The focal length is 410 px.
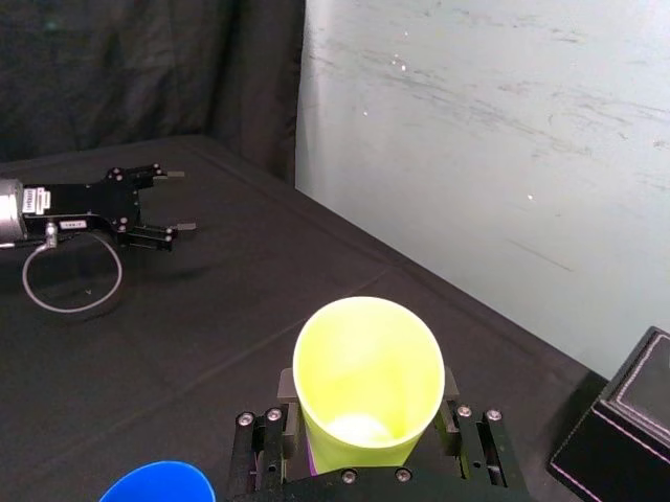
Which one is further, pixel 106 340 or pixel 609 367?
pixel 609 367

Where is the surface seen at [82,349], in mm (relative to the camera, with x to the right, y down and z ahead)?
(-247, 89, 393)

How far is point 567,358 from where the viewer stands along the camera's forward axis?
1.470 feet

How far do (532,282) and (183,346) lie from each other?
1.974 ft

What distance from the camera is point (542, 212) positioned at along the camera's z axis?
684mm

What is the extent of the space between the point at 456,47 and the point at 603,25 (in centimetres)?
22.6

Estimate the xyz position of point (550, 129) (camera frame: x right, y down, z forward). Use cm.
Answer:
(32.6, -19.9, 63.3)

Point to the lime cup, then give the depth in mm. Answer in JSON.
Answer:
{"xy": [366, 381], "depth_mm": 189}

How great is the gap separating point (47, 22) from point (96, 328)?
53.6 cm

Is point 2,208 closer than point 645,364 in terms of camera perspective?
No

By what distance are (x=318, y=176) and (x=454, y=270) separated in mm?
460

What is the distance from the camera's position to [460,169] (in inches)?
30.55

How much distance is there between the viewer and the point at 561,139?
2.053 feet

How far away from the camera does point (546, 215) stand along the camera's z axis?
0.679 metres

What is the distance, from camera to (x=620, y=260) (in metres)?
0.616

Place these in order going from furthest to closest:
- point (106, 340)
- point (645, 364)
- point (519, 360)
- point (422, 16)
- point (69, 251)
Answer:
point (422, 16) → point (69, 251) → point (519, 360) → point (106, 340) → point (645, 364)

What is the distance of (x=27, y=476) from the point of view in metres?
0.297

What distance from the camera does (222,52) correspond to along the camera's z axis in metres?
0.837
